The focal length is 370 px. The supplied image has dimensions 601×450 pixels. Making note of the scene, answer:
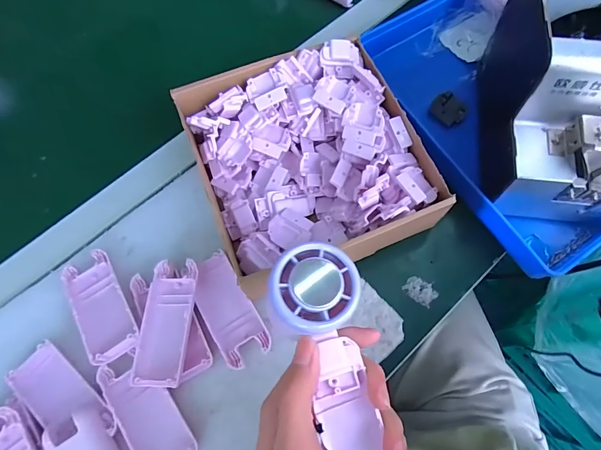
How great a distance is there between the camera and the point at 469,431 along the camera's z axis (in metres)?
0.411

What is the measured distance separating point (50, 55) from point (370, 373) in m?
0.677

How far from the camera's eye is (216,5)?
791 mm

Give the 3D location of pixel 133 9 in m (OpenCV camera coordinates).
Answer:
(-0.297, -0.388, 0.706)

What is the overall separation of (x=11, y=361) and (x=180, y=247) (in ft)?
0.579

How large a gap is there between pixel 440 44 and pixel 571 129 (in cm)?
21.2

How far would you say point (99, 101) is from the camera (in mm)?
690

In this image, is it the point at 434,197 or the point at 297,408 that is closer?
the point at 297,408

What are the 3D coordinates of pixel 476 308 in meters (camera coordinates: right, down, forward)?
(0.253, 0.120, 0.508)

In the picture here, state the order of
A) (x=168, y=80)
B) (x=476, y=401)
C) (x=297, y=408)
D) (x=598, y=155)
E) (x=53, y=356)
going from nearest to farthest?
(x=297, y=408) < (x=598, y=155) < (x=53, y=356) < (x=476, y=401) < (x=168, y=80)

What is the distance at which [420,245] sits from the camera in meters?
0.362

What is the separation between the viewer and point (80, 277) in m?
0.372

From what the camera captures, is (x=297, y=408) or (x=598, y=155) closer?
(x=297, y=408)

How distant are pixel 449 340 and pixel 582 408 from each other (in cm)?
20.0

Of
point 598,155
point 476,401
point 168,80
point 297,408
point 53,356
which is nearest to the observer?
point 297,408

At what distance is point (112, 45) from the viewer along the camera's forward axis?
0.695 m

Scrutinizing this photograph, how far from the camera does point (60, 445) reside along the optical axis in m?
0.312

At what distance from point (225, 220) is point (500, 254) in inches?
10.77

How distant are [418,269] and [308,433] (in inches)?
7.94

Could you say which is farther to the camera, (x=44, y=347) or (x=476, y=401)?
(x=476, y=401)

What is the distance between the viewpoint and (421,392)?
0.469m

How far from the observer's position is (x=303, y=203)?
36.1 centimetres

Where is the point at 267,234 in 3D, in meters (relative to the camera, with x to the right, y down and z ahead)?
(-0.028, 0.008, 0.334)
